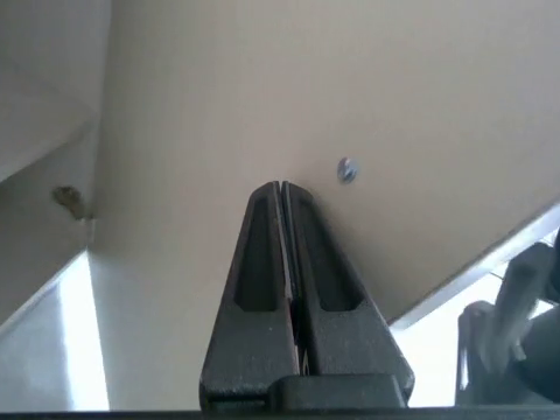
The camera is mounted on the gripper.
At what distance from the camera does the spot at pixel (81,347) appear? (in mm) I'd say 679 mm.
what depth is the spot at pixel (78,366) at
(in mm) The camera is 657 mm from the spot at pixel (78,366).
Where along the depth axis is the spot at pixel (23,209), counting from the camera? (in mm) The camera is 628 mm from the spot at pixel (23,209).
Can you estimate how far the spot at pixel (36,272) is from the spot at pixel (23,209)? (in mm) About 122 mm.
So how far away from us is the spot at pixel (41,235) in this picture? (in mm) I'd say 622 mm.
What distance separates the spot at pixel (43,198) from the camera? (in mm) It's 605 mm away.
